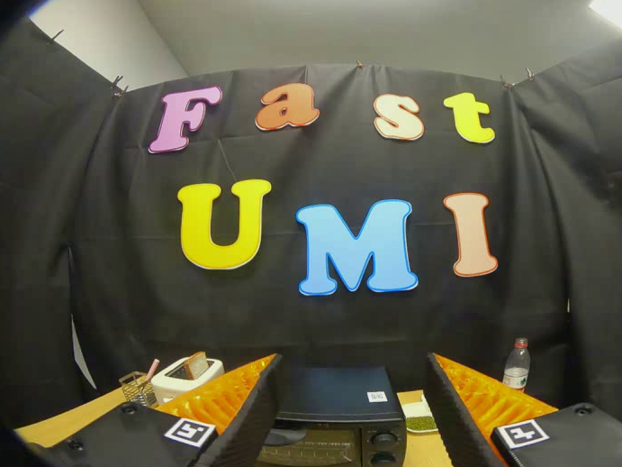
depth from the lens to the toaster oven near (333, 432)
About 0.32 meters
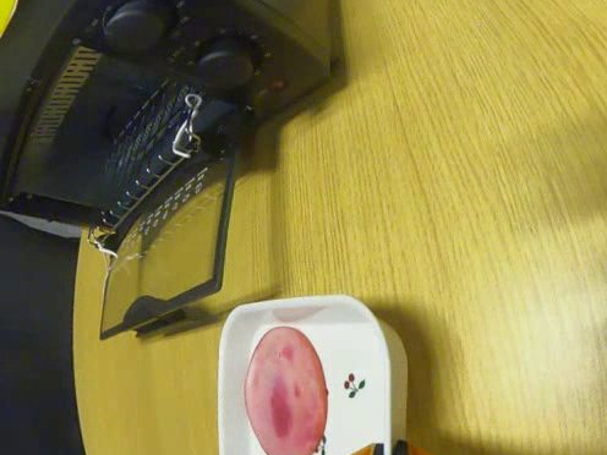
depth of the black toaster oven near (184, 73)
About 0.23 meters
